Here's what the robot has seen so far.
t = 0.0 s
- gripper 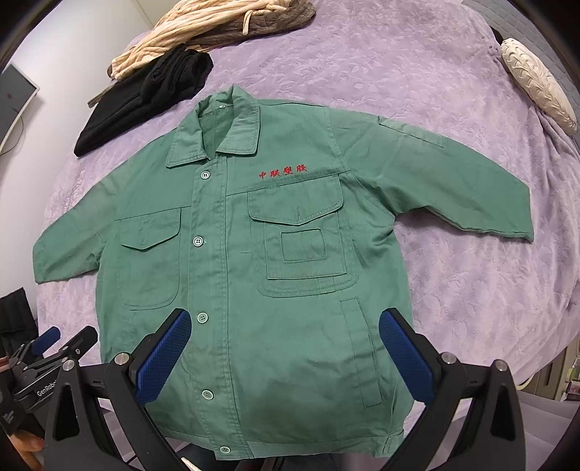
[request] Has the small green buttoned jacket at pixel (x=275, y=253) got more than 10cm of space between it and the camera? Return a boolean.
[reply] True
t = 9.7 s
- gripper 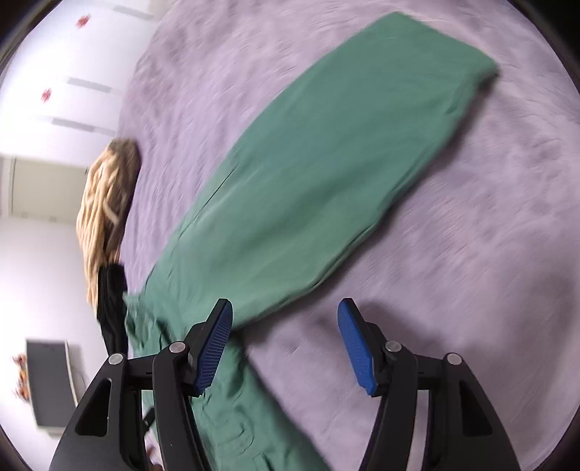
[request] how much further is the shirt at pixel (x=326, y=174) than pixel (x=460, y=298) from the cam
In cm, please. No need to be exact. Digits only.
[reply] 6
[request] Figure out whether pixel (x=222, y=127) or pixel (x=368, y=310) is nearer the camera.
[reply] pixel (x=368, y=310)
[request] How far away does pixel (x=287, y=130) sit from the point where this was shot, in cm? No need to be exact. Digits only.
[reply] 18
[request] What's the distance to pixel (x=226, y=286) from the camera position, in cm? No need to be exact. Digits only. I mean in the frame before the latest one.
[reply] 28
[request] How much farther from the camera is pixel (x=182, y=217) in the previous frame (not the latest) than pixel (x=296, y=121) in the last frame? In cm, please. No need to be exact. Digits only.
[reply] 14
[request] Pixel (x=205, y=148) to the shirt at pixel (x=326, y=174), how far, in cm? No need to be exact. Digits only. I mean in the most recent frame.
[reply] 22
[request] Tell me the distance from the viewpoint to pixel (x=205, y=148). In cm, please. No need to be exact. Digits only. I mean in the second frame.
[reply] 29
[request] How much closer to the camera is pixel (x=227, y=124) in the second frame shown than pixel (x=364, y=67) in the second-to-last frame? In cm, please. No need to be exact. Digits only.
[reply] 15
